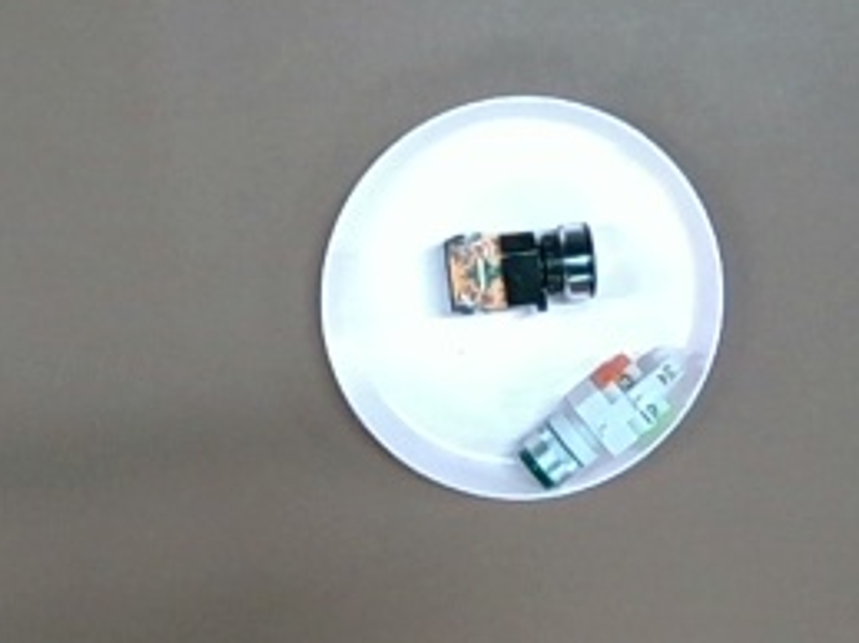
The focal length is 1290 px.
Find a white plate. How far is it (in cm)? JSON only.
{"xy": [449, 386], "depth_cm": 61.1}
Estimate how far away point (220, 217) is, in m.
0.599
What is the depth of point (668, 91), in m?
0.588
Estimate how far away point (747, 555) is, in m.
0.629
